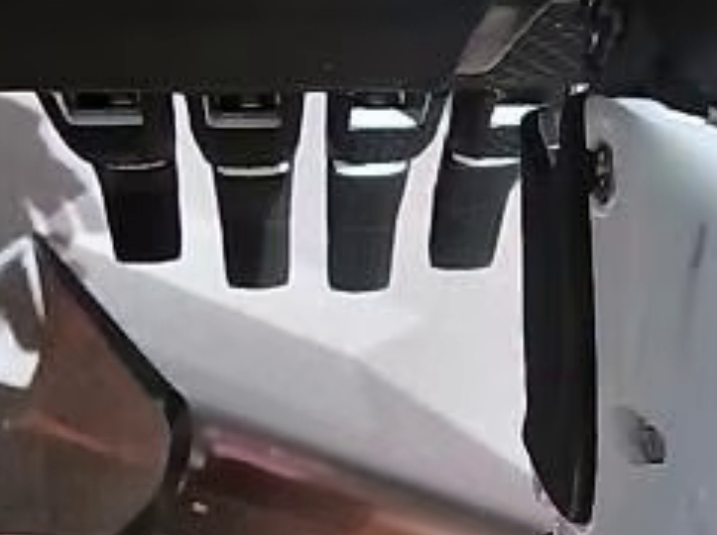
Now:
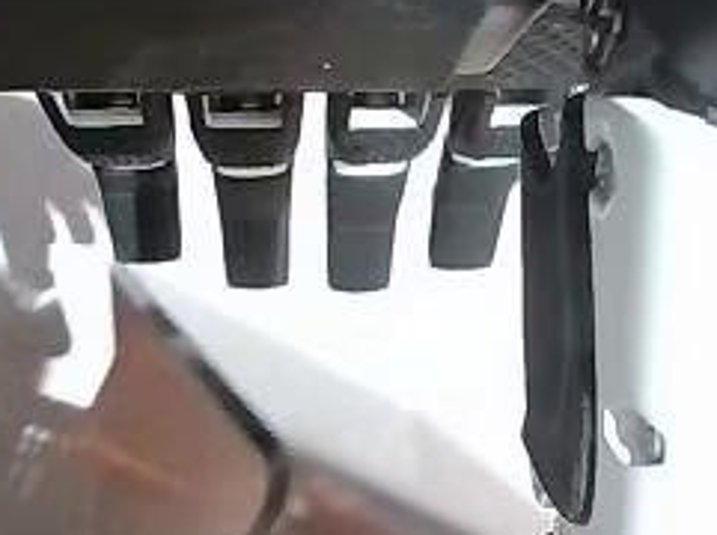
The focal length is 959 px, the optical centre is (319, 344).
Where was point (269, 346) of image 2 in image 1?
[205, 312]
